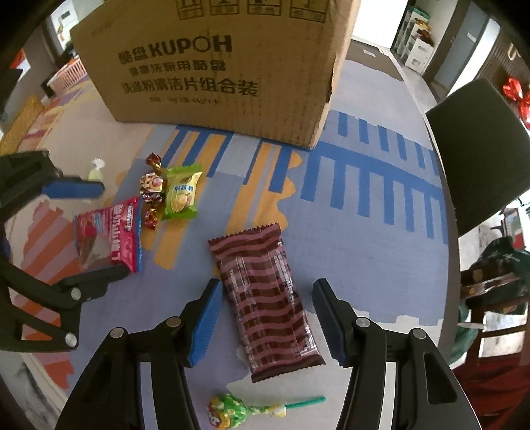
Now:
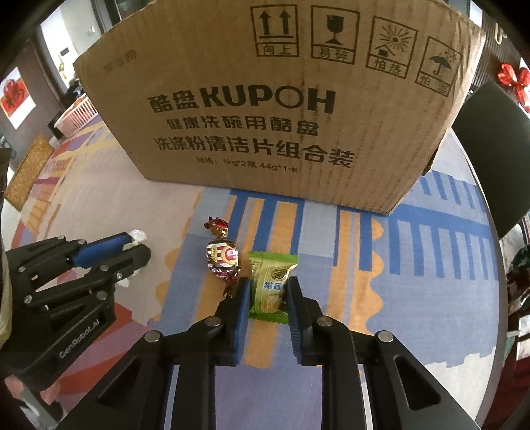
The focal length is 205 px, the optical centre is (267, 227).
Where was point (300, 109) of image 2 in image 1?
[210, 51]
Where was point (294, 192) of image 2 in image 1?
[222, 124]
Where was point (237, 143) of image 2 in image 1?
[174, 82]
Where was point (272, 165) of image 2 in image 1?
[200, 99]
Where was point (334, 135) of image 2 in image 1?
[237, 69]
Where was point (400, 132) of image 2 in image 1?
[289, 59]
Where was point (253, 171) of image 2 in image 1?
[188, 105]
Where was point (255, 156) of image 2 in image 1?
[187, 92]
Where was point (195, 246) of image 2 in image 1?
[139, 167]
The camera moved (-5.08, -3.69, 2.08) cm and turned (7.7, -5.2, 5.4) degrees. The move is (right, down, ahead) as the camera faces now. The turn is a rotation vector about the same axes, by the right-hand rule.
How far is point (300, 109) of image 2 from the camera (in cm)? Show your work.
In image 1: (210, 51)
Lens distortion: too large to triangulate
Depth by eye ≈ 8.2 cm
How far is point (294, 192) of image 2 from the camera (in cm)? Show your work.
In image 1: (222, 124)
Lens distortion: too large to triangulate
Depth by eye ≈ 14.7 cm
